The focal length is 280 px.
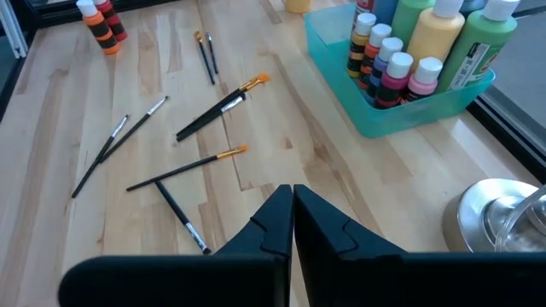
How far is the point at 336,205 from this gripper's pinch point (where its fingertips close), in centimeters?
24.4

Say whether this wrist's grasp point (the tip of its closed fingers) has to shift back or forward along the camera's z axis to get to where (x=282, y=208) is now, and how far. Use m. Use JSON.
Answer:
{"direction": "back", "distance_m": 0.027}

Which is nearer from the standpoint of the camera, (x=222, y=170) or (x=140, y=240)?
(x=140, y=240)

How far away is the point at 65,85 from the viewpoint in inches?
20.02

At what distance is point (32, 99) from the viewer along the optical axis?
49.1 centimetres

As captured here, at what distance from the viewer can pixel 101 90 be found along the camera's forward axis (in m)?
0.49

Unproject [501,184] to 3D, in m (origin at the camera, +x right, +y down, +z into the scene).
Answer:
(0.255, 0.035, 0.302)

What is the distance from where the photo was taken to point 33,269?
31.6 cm

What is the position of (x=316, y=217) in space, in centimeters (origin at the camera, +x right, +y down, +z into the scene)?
(1.3, 1.8, 7.7)

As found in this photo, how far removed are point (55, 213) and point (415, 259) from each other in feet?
1.45

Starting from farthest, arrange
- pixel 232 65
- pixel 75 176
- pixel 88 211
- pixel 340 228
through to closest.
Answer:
1. pixel 232 65
2. pixel 75 176
3. pixel 88 211
4. pixel 340 228

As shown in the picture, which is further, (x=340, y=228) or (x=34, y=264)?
(x=34, y=264)

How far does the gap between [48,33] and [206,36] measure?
0.38 meters

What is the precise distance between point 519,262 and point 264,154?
356 mm

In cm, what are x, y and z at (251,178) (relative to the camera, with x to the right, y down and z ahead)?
(-2.5, 3.4, 36.8)

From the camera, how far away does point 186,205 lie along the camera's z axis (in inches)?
13.83

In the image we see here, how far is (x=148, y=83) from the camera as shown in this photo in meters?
0.50

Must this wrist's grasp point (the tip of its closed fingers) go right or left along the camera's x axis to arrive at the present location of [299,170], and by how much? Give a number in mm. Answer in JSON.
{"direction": "right", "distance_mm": 28}

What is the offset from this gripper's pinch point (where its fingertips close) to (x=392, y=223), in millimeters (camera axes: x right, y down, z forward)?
(132, 64, 212)

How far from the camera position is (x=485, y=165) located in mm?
359

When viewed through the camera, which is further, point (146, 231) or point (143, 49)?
point (143, 49)

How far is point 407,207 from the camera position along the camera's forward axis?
0.33 m

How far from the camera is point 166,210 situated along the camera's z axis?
1.145ft

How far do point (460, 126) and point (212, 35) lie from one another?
48.1cm

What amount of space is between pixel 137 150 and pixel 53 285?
0.19 metres

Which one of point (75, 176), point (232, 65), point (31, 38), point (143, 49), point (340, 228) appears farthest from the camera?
point (31, 38)

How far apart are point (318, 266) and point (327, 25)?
0.50 meters
